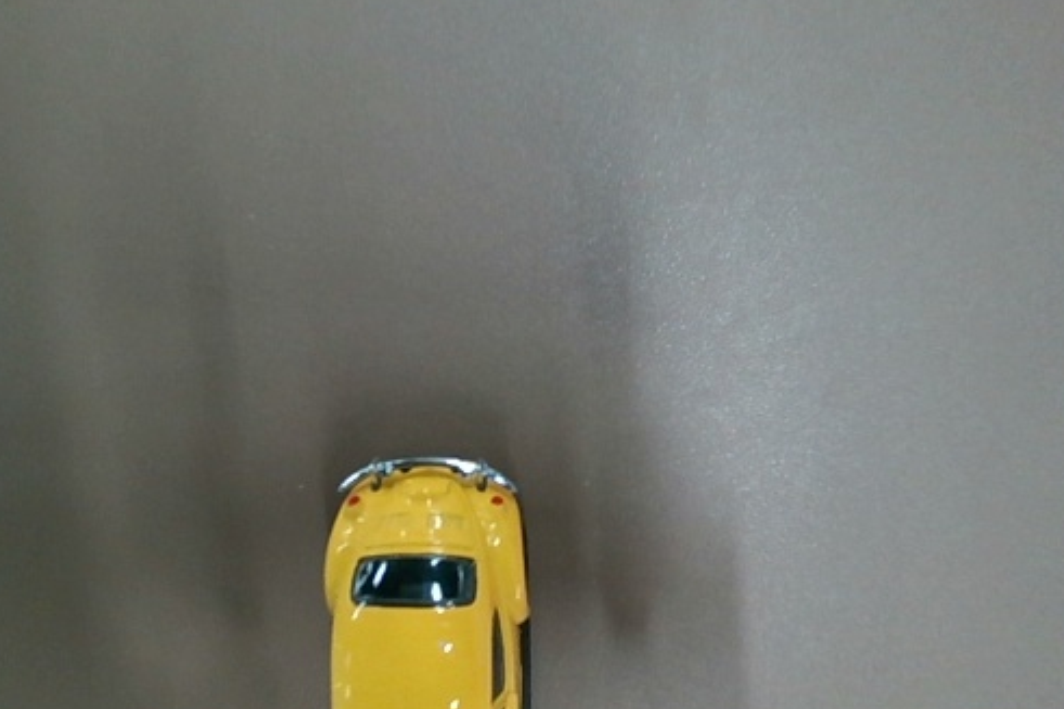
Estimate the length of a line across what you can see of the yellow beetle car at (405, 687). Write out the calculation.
Physical span ≈ 4.0 cm
Endpoints: (332, 689), (527, 684)
Span in the image = sqrt((527 - 332)^2 + (689 - 684)^2) = 195 px
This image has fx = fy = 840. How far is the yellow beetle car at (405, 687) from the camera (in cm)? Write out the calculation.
Distance from the camera = focal length * physical span / span in the image = 840 * 4.0 / 195 = 17.2 cm
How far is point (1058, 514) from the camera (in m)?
0.192
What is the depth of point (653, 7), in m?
0.182
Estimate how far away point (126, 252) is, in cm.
19.4
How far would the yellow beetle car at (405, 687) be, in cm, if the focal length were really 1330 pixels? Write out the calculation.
Distance from the camera = focal length * physical span / span in the image = 1330 * 4.0 / 195 = 27.3 cm
